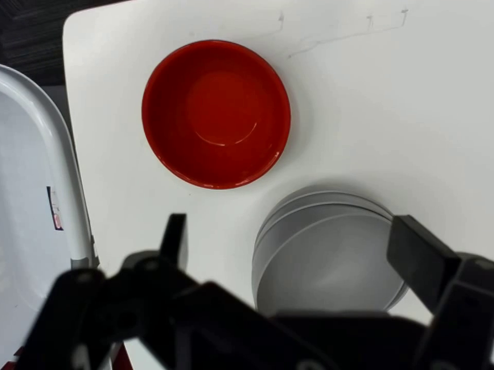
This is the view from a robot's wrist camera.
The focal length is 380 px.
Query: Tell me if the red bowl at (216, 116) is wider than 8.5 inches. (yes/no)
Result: no
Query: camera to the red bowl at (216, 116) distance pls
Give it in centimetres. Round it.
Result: 46
